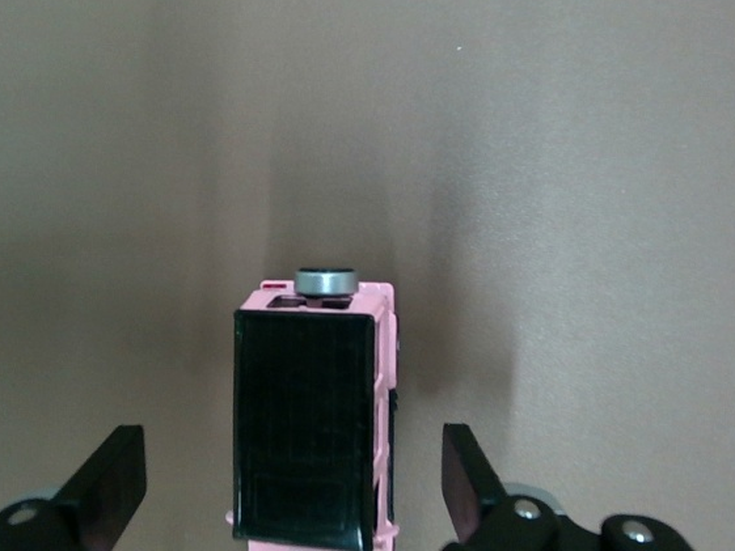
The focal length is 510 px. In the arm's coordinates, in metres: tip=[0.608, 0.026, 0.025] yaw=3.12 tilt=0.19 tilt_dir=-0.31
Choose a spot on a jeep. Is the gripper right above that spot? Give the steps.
Jeep: at (313, 412)
Going straight down, the gripper lands at: (294, 434)
Offset right in the image ~ 0.011 m
Offset up in the image ~ 0.015 m
Image right, in the arm's axes = (cos(yaw), sin(yaw)) = (cos(3.12), sin(3.12)) = (-1.000, 0.022)
Image up, in the arm's axes = (-sin(yaw), cos(yaw)) = (-0.022, -1.000)
Move = offset right * image right + offset up * image up = 0.011 * (-1.000, 0.022) + 0.015 * (-0.022, -1.000) = (-0.011, -0.015) m
Target = tip + move = (0.608, 0.026) + (-0.011, -0.015) = (0.597, 0.011) m
Length of the move = sqrt((-0.011)**2 + (-0.015)**2) = 0.019 m
Lined up (within 0.02 m)? 0.019 < 0.02, so yes
